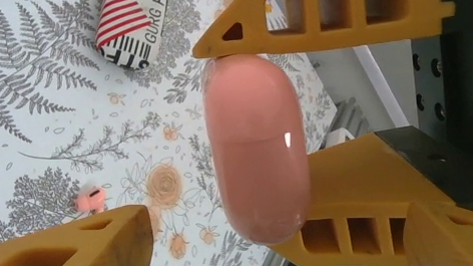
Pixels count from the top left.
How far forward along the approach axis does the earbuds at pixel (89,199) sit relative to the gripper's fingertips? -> Something like 159 millimeters.
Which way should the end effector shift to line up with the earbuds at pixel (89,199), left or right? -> It's left for the earbuds at pixel (89,199).
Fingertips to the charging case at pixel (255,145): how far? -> Around 25 millimeters, I'd say.
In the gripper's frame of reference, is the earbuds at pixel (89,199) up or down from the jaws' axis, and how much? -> Go 141 millimeters down.
